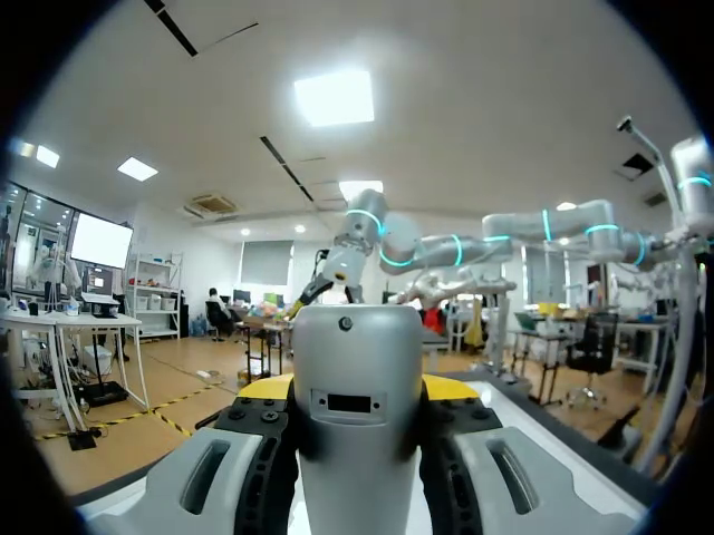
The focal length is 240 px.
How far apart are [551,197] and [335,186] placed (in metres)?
3.499

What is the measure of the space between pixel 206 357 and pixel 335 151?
3.398 meters

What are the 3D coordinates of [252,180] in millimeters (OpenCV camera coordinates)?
(-1560, -1365, 2901)

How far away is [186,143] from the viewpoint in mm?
1798

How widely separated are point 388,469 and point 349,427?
0.087 ft

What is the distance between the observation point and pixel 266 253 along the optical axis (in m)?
5.115

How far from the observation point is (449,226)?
4425mm

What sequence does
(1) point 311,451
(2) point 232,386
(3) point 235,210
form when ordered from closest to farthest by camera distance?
(1) point 311,451 → (2) point 232,386 → (3) point 235,210

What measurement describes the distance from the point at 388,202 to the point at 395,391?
12.844ft

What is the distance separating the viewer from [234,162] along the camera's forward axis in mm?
2397

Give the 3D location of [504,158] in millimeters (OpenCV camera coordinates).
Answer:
(1682, -1391, 2180)

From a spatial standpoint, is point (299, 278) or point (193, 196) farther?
point (299, 278)

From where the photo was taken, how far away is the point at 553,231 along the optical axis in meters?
0.554

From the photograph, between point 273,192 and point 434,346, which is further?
point 273,192

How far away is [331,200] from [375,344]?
3927 mm

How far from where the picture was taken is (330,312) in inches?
3.14

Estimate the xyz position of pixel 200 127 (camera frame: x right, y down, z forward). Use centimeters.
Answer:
(-166.1, -152.2, 162.7)

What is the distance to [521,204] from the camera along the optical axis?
3.223 m

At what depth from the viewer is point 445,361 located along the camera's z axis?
3453mm

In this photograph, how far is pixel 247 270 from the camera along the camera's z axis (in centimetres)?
506.6

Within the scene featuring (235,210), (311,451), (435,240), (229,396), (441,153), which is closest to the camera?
(311,451)

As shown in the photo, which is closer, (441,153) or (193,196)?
(441,153)

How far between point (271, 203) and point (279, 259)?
1.598 metres
